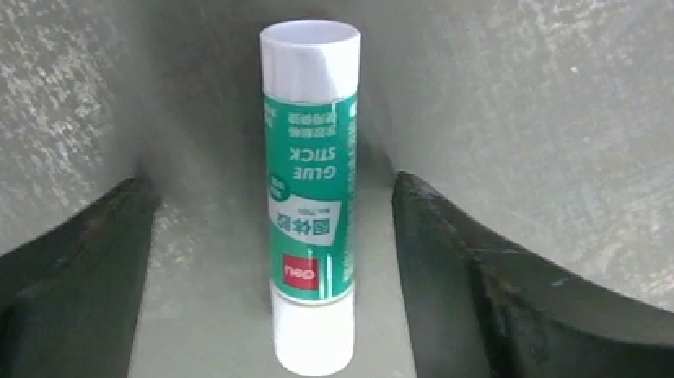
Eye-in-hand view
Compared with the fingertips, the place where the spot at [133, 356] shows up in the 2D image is lower.
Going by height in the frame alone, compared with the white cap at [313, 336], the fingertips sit higher.
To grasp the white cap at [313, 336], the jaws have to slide right.
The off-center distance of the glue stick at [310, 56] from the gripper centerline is 0.7 cm right.
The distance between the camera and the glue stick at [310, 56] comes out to 12.0 cm.
